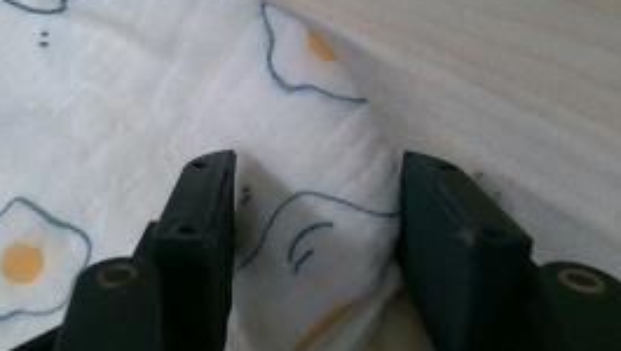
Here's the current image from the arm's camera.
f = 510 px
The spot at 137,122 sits 3.9 inches from the camera.
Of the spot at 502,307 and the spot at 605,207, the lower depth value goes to the spot at 502,307.
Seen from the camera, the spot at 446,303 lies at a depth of 3.1 inches.
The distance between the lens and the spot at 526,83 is 4.7 inches.
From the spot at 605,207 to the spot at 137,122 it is 3.8 inches.
